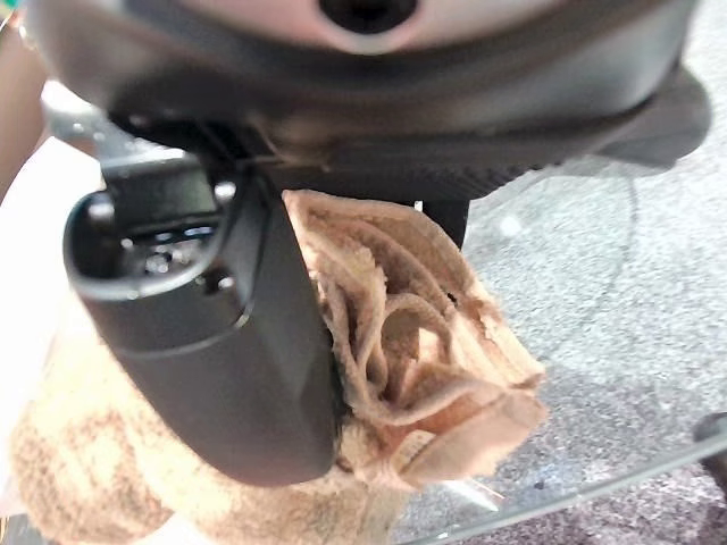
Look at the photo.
<question>Can you tell me whether point (523, 422) or point (661, 414) is closer to the camera?
(1) point (661, 414) (2) point (523, 422)</question>
<answer>2</answer>
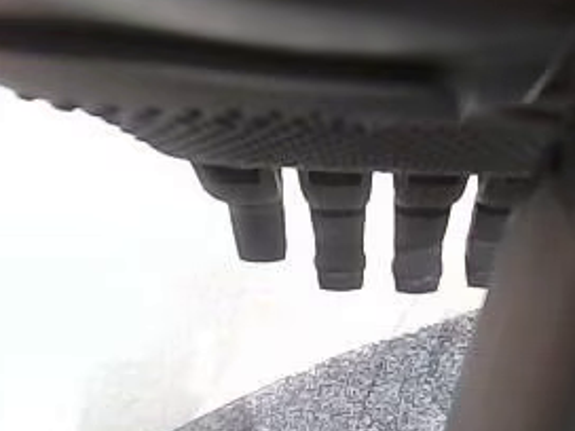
<question>Can you tell me whether point (495, 85) or point (267, 146) is closer to the camera?
(1) point (267, 146) (2) point (495, 85)</question>
<answer>2</answer>
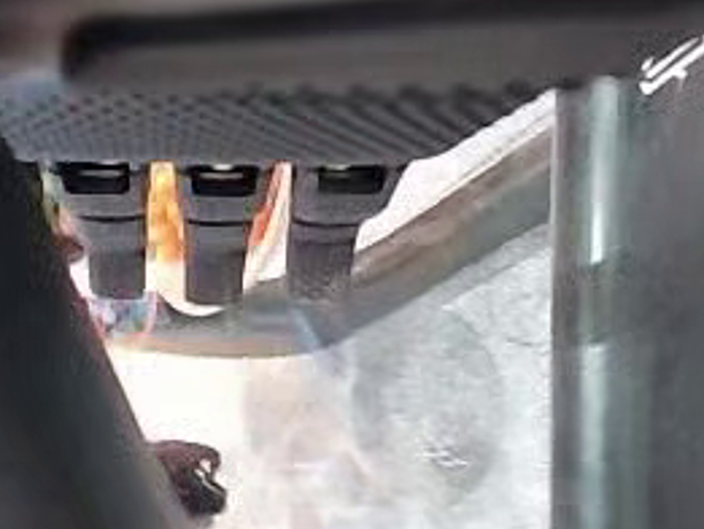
<question>Can you tell me whether point (565, 349) or point (55, 454) is closer to the camera?
(1) point (565, 349) (2) point (55, 454)</question>
<answer>2</answer>
